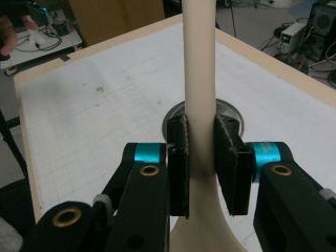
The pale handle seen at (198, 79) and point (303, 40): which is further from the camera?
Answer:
That's point (303, 40).
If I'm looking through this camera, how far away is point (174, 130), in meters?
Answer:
Around 0.095 m.
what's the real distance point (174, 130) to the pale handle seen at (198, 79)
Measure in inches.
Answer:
I'd say 1.0 in.
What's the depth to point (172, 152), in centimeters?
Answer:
Approximately 7.9 cm.
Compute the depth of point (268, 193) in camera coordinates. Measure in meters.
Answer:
0.065 m.
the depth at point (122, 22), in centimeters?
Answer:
195.4 cm or so.
